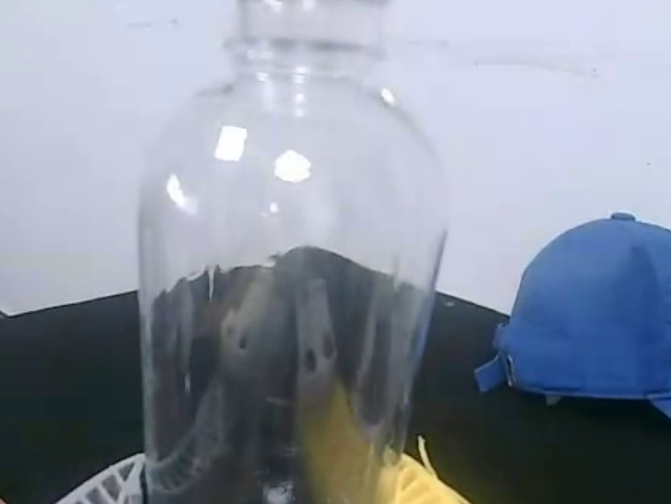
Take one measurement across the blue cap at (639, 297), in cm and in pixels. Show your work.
Physical size ≈ 11.8 cm
Opposite edges: (611, 398), (659, 228)
Apparent size = sqrt((659 - 611)^2 + (398 - 228)^2) = 177 px
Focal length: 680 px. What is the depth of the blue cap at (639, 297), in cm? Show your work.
Distance from the camera = focal length * physical size / apparent size = 680 * 11.8 / 177 = 45.3 cm
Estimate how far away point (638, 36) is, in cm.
57.3
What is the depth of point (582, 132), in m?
0.620
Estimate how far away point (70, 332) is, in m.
0.524
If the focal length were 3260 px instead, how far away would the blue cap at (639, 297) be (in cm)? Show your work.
Distance from the camera = focal length * physical size / apparent size = 3260 * 11.8 / 177 = 217.3 cm
